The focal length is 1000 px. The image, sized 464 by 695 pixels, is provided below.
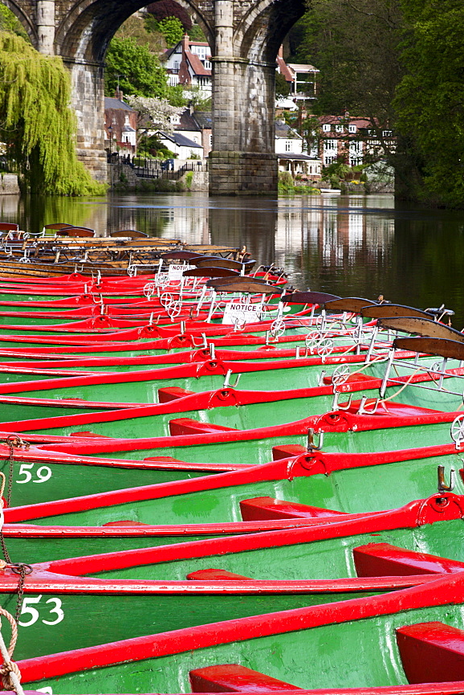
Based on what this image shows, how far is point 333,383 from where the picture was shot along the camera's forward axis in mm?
8501

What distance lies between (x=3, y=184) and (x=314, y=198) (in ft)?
91.7

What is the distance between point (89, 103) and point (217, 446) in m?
61.6

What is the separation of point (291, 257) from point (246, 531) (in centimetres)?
2030

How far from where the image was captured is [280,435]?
7478 millimetres

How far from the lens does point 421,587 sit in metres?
4.72

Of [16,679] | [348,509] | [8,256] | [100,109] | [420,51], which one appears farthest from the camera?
[100,109]

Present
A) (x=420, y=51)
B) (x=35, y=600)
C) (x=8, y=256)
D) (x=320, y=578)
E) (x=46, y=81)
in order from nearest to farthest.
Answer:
(x=35, y=600) → (x=320, y=578) → (x=8, y=256) → (x=420, y=51) → (x=46, y=81)

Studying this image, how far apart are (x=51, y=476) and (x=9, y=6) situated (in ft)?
201

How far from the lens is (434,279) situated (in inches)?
845

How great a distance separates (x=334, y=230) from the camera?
35403 mm

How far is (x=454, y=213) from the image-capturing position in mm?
41612

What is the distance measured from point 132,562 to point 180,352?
5495mm

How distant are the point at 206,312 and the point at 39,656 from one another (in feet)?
30.6

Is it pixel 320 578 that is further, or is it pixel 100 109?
pixel 100 109

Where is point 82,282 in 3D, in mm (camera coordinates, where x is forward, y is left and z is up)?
(16428, 2447, 1063)

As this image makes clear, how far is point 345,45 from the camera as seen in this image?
1781 inches

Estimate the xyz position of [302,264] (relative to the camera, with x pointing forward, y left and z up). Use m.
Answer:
(24.02, -1.68, 1.98)

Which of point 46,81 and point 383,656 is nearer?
point 383,656

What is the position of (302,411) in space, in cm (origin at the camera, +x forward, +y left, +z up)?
(881, -62, -56)

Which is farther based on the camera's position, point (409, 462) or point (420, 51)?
point (420, 51)

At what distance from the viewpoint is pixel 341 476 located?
21.7ft

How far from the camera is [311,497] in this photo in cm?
656
